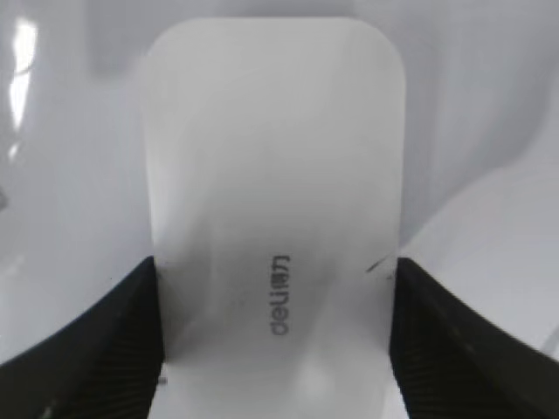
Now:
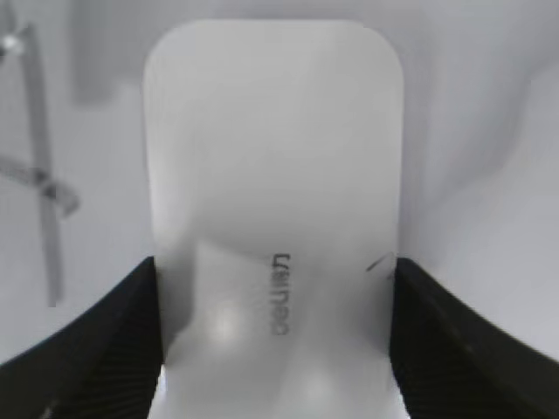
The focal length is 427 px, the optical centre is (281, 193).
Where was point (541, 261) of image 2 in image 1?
[510, 248]
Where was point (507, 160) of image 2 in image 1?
[476, 149]
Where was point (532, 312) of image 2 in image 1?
[500, 296]
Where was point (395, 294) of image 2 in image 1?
on the gripper
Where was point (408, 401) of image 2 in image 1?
on the gripper
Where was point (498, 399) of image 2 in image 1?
on the gripper
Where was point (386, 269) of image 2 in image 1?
moved
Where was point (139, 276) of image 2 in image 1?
on the gripper
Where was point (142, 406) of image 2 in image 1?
on the gripper
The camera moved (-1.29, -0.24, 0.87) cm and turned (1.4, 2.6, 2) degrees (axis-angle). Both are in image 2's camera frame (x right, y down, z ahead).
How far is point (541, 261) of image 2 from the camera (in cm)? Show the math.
Match in image 1: (510, 248)
Lens distortion: small
With the camera's turn undone = (510, 248) rotated by (-1.4, -2.6, -2) degrees = (488, 250)
Parallax in x = 488 - 541 = -53 px
Pixels from centre = 488 - 281 = 207 px
Depth = (focal length * move right - pixels from centre * move ahead) / parallax = (427 * (-1.29) - 207 * 0.87) / (-53) = (-550.83 - 180.09) / (-53) = -730.92 / (-53) = 13.8 cm
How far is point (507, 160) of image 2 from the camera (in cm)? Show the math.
Match in image 1: (476, 149)
Lens distortion: small
With the camera's turn undone = (476, 149) rotated by (-1.4, -2.6, -2) degrees = (451, 154)
Parallax in x = 451 - 507 = -56 px
Pixels from centre = 451 - 281 = 170 px
Depth = (focal length * move right - pixels from centre * move ahead) / parallax = (427 * (-1.29) - 170 * 0.87) / (-56) = (-550.83 - 147.9) / (-56) = -698.73 / (-56) = 12.5 cm
